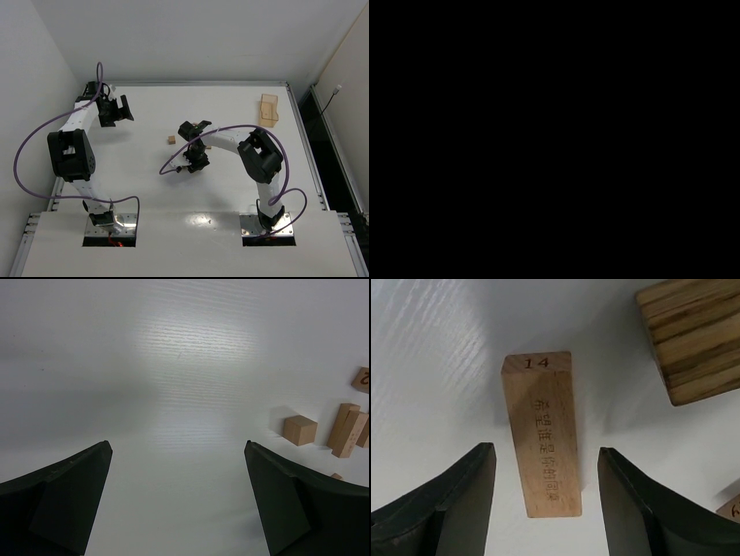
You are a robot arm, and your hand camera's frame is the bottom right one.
Prompt: Would you say the spot at (x=718, y=454) is behind the spot at (x=510, y=407), depth-wise, from the camera's view?
(A) Yes
(B) No
Response: (A)

Prompt: how far away is the spot at (x=580, y=382) from the camera in this shot
(A) 9.2 cm
(B) 14.6 cm
Response: (B)

Prompt: What's the camera depth reading for the spot at (x=735, y=328)?
(A) 5.7 cm
(B) 10.1 cm
Response: (B)

Prompt: Which is at a greater distance from the camera, the spot at (x=476, y=334) or the spot at (x=460, y=411)?
(A) the spot at (x=476, y=334)
(B) the spot at (x=460, y=411)
Response: (B)

Prompt: How much distance separates the camera from the spot at (x=717, y=418)?
(A) 24.2 cm
(B) 15.4 cm
Response: (B)

Prompt: Please give distance of the spot at (x=460, y=411) from the spot at (x=510, y=407).
(A) 2.9 cm
(B) 1.5 cm
Response: (A)

Prompt: Find the distance between the spot at (x=718, y=454) and the spot at (x=476, y=334).
(A) 7.3 cm
(B) 11.3 cm
(C) 17.6 cm
Response: (B)

